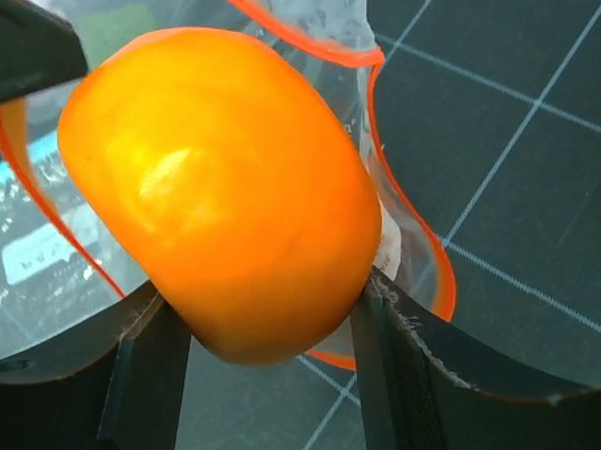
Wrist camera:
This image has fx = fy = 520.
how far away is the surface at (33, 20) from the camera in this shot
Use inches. 5.1 inches.
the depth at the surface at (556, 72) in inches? 13.1 inches.
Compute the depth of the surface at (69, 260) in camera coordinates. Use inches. 15.1 inches.
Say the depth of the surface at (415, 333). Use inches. 3.7 inches.
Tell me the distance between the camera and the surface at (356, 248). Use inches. 4.3 inches.
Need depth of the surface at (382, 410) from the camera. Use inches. 4.1 inches.
